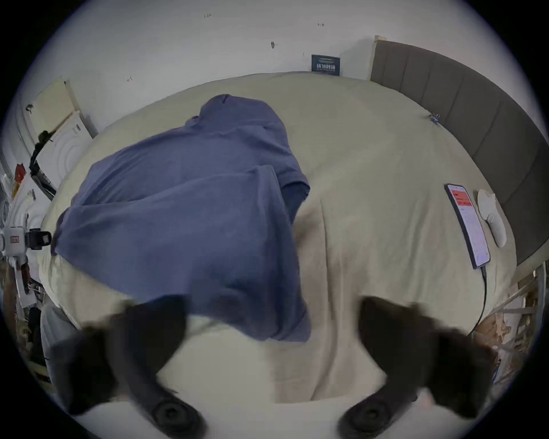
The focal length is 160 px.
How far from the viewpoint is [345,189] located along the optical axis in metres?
0.182

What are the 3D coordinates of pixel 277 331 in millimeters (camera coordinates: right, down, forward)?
(3, 114, 142)

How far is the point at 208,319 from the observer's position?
0.124 m

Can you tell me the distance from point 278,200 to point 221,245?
94 millimetres

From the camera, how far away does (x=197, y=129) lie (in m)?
0.321

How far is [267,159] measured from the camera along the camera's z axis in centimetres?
25.7

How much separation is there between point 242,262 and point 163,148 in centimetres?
34.6

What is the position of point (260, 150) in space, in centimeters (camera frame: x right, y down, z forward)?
(-2.5, -12.3, 27.1)

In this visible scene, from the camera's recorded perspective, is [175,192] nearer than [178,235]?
No

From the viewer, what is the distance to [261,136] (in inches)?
11.03

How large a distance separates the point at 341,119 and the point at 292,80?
418mm

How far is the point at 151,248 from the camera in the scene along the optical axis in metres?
0.197

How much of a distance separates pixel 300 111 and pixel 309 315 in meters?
0.355

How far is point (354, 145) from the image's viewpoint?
0.223 meters

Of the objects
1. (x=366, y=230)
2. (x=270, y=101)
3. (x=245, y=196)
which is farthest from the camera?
(x=270, y=101)

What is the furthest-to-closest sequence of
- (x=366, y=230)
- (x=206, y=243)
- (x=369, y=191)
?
(x=206, y=243), (x=369, y=191), (x=366, y=230)

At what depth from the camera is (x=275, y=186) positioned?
0.218 m

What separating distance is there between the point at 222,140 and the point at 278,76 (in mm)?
583

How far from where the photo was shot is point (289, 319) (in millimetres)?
142

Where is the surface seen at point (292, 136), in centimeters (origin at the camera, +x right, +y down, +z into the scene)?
(3.0, -14.2, 25.2)

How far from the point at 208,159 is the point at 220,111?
161 mm

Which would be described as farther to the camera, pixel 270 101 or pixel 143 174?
pixel 270 101
